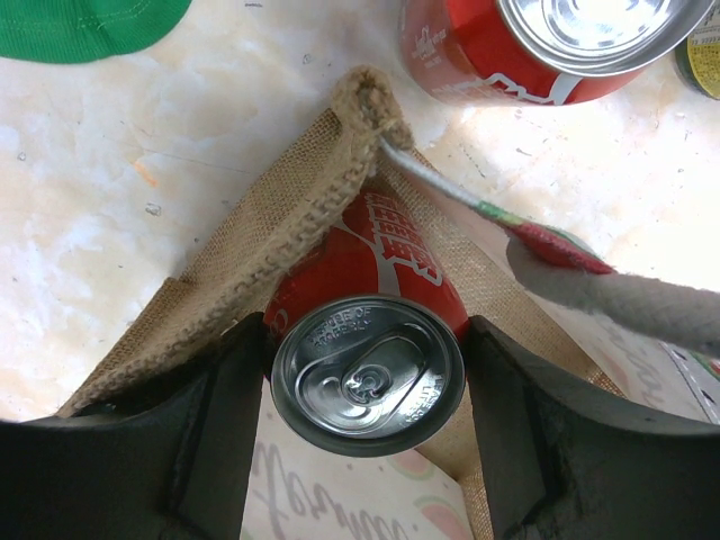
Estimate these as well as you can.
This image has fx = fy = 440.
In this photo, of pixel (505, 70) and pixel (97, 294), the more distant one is pixel (97, 294).
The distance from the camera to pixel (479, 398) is 125 mm.
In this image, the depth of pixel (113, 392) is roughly 86 mm.
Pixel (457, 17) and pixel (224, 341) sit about 102 mm from each other.
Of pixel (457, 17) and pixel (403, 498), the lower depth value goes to pixel (457, 17).
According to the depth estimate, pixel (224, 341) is 118 mm from the camera.
